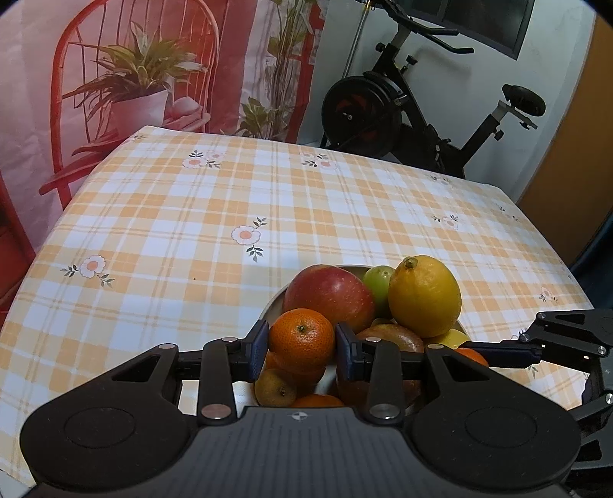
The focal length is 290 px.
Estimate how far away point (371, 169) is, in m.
0.491
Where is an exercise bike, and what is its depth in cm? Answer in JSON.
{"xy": [363, 109], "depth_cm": 128.3}
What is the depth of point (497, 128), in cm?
93.7
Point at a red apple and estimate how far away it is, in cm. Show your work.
Location: (326, 289)
Edge pixels: (290, 283), (374, 308)
Span in the image = √((374 - 290)² + (308 - 283)²) = 88 px
Actual span ≈ 6.4 cm
Distance from the camera = focal length · actual span / span in the image = 290 · 6.4 / 88 = 21.1 cm
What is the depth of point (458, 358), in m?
0.082
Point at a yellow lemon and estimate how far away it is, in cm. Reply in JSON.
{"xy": [424, 298], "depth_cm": 17.3}
